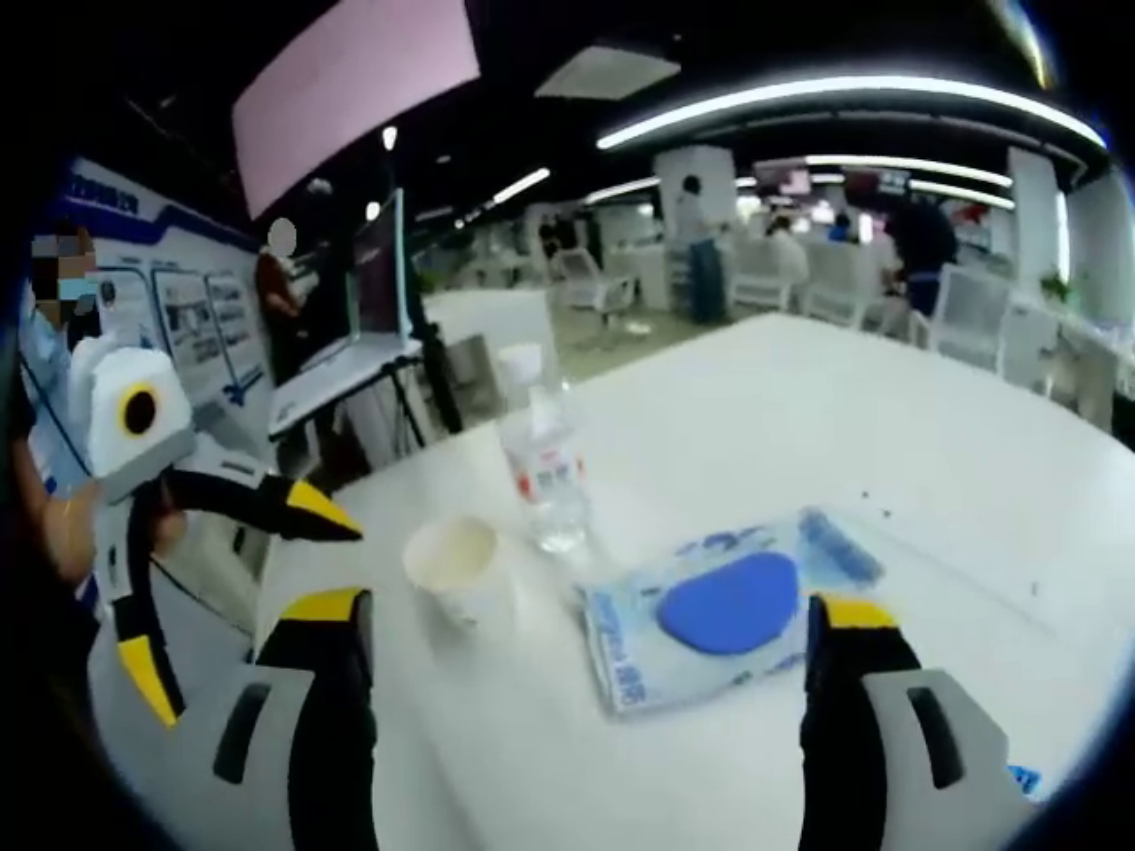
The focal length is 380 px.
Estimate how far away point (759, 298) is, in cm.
249.6
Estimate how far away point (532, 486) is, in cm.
27.5
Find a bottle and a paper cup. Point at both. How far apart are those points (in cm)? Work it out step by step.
Bottle: pixel (538, 435), depth ~ 26.0 cm
Paper cup: pixel (454, 559), depth ~ 24.9 cm
Difference across the image ~ 10.8 cm
Depth difference = 26.0 - 24.9 = 1.1 cm
Straight-line distance = sqrt(difference across the image**2 + depth difference**2) = sqrt(10.8**2 + 1.1**2) = 10.9 cm
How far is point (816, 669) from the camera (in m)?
0.066
